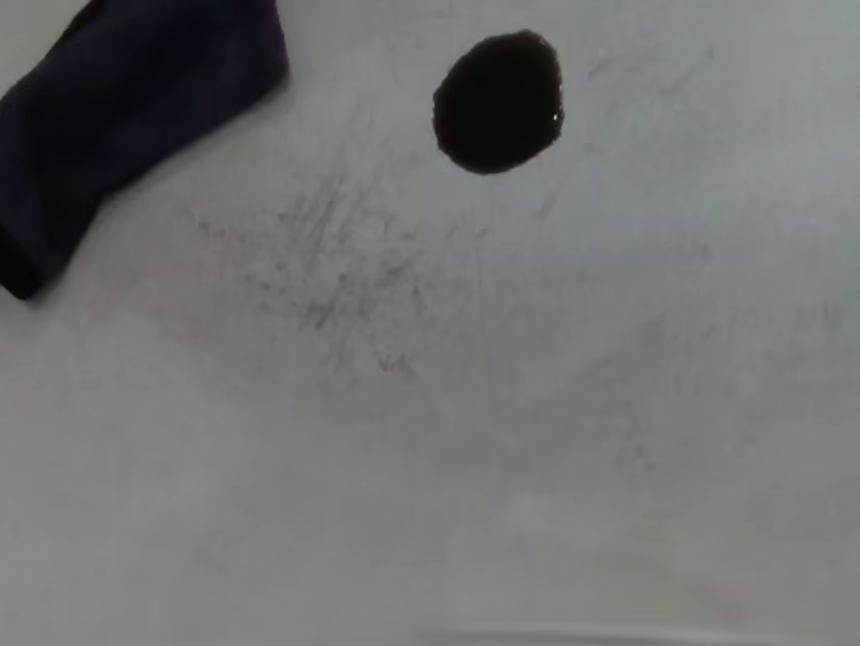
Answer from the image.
<question>If the image were flipped vertically, which would be further left, the stain at (496,101) or the rag at (104,108)?</question>
<answer>the rag</answer>
<question>Which is horizontally closer to the right edge of the image, the rag at (104,108) or the stain at (496,101)?</question>
<answer>the stain</answer>
